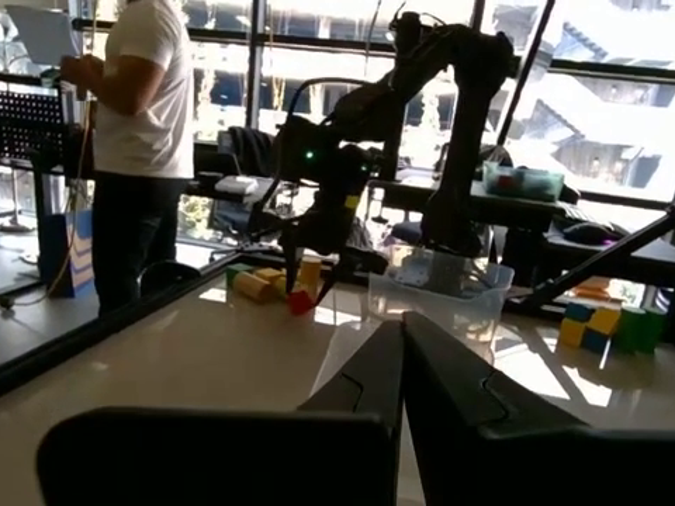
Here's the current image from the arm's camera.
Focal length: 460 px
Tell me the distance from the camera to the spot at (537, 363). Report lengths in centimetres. 56.8 cm
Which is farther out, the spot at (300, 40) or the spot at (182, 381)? The spot at (300, 40)
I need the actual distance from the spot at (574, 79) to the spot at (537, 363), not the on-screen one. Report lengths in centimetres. 306.0 cm
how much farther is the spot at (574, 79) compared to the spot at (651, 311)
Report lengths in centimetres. 238.0 cm
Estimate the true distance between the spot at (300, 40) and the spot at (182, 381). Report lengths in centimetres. 317.4 cm
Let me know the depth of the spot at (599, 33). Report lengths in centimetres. 289.8 cm
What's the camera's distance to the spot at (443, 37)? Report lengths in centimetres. 61.1 cm
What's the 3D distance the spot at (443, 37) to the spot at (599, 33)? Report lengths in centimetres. 298.7 cm
